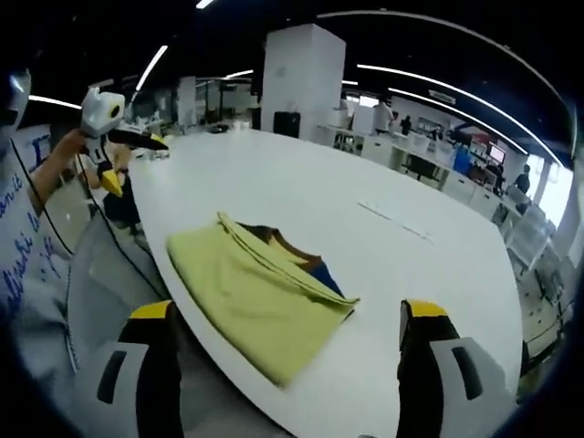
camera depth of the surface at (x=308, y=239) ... 1.4 feet
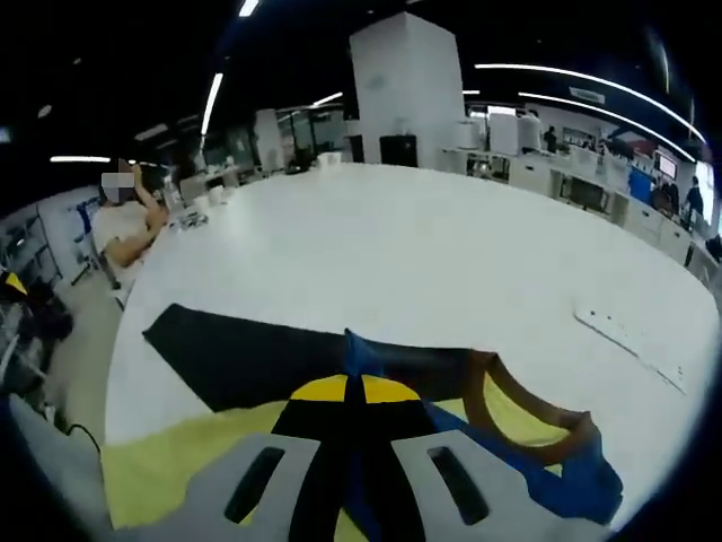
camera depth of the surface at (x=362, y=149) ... 10.2 feet
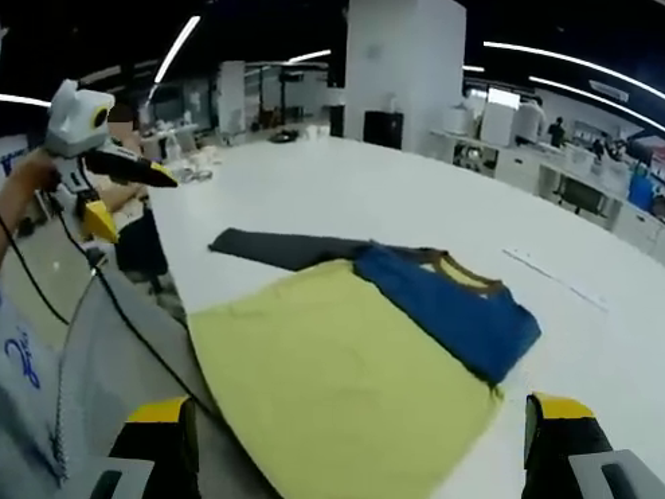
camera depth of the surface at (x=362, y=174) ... 3.2 feet
